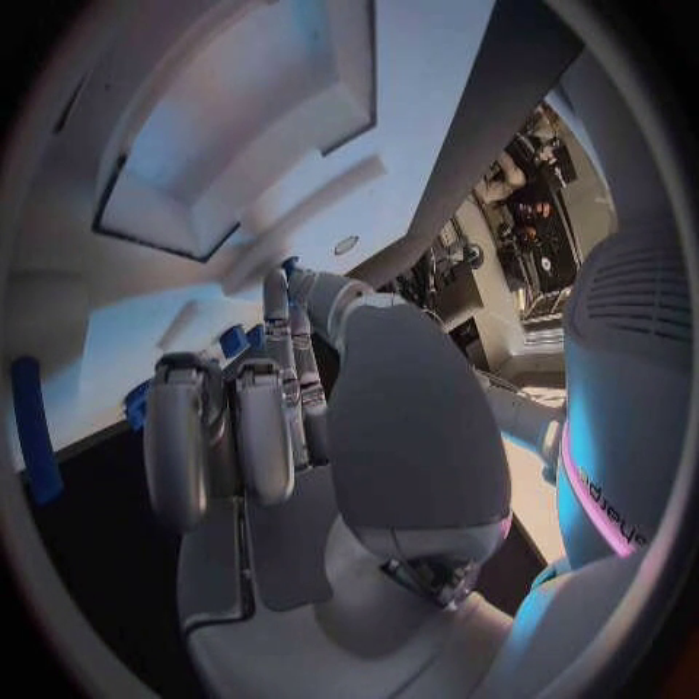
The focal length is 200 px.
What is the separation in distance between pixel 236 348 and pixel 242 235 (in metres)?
0.10

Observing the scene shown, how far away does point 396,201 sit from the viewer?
0.468ft

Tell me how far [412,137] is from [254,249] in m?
0.10

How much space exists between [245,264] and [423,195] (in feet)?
0.54

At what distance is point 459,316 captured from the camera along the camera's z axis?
136.7 cm

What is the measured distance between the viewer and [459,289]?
1335mm

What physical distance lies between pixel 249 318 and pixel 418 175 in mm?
173

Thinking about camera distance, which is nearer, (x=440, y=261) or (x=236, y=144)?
(x=236, y=144)

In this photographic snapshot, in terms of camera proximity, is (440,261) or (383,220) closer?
(383,220)

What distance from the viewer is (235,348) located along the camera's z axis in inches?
6.17

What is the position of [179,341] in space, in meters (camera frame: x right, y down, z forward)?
(-0.128, -0.004, 0.119)

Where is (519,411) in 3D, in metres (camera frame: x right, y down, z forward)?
(0.399, 0.117, 0.337)

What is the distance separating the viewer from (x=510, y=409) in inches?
13.90

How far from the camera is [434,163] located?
0.374 ft

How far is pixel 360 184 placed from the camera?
0.321ft

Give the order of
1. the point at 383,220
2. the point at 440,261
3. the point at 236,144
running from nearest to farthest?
the point at 236,144, the point at 383,220, the point at 440,261

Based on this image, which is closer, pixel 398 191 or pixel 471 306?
pixel 398 191

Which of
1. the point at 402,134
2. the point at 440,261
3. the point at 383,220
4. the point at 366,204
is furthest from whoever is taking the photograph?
the point at 440,261

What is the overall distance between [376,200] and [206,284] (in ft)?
0.39

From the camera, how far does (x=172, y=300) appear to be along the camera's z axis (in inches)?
3.21

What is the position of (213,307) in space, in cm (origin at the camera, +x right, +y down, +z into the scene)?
(-9.3, -2.3, 11.8)

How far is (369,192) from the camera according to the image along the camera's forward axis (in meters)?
0.11

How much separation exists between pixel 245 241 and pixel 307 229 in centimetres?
3.6
